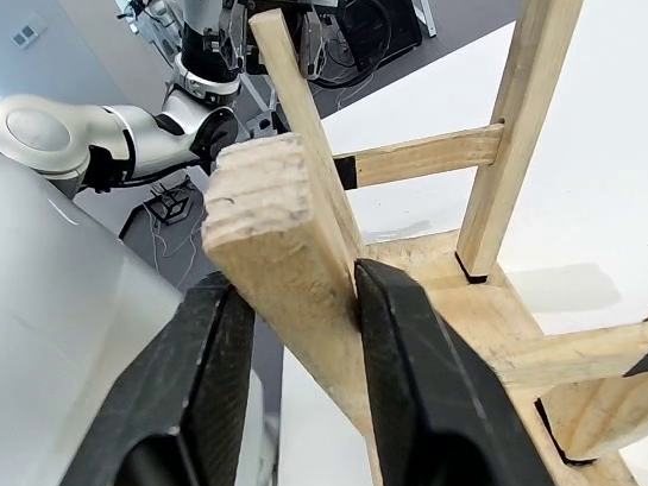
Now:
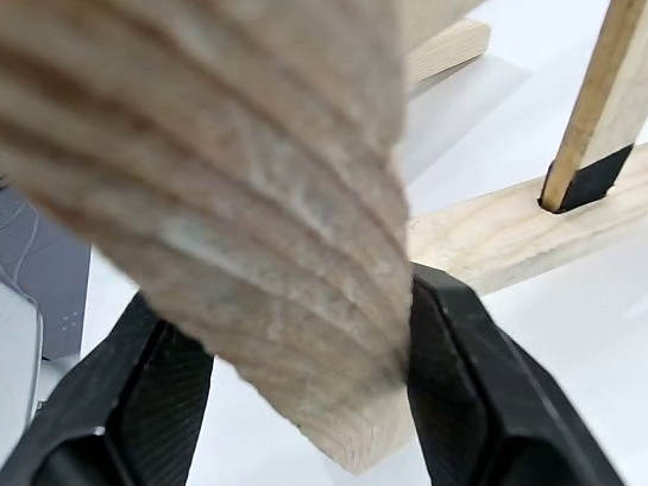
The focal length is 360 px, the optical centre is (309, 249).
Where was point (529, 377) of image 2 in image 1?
on the gripper
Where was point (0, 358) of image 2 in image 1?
hidden
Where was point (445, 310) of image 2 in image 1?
on the gripper
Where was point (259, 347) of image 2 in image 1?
moved
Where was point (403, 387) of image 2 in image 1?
on the gripper
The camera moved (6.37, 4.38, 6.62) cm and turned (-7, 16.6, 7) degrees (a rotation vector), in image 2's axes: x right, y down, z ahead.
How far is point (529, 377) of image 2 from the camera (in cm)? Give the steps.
Same point in image 1: it moves with the camera, so can't triangulate
Depth by eye ≈ 5.6 cm
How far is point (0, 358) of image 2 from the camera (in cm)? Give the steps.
Same point in image 1: hidden, so can't triangulate
Depth by eye ≈ 22.0 cm
